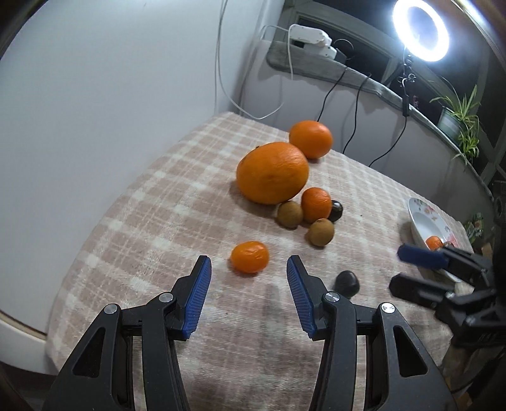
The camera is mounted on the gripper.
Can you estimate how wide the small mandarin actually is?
I'd say 0.029 meters.
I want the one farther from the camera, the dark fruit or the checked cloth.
The dark fruit is further.
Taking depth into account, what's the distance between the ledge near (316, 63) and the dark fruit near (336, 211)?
Estimated: 0.423 meters.
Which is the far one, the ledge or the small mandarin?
The ledge is farther.
